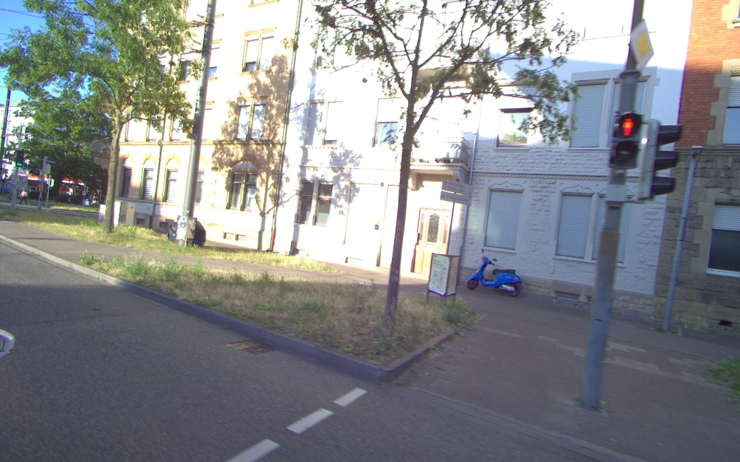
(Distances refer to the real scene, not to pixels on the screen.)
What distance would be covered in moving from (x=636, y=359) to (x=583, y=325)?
2622 millimetres

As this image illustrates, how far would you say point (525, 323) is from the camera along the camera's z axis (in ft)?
27.6

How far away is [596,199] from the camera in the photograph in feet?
40.0

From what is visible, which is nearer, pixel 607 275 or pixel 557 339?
pixel 607 275

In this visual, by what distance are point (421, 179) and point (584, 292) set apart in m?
6.85

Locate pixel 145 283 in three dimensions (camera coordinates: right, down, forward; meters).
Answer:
(-4.24, 0.76, 7.11)

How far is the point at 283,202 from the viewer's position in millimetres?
18282

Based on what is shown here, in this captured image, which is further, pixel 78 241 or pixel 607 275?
pixel 78 241

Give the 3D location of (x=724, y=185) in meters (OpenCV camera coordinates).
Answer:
(9.89, -1.51, 10.67)

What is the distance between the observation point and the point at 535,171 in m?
13.0

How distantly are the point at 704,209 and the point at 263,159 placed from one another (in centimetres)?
1715

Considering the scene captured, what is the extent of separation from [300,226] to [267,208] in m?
2.17

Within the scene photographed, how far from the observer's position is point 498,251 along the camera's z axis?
531 inches

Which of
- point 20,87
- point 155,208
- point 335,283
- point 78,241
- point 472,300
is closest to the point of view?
point 335,283

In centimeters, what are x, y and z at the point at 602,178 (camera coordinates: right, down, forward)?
(731, -191, 1208)

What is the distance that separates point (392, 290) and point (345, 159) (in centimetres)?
1173

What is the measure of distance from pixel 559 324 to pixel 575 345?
1954 millimetres

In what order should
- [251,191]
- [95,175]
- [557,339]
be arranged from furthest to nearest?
[95,175] > [251,191] > [557,339]

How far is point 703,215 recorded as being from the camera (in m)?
10.9

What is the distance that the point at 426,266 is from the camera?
14.9m

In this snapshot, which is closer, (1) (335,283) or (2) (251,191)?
(1) (335,283)

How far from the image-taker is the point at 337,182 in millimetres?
16884

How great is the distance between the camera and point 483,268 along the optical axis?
42.4 ft
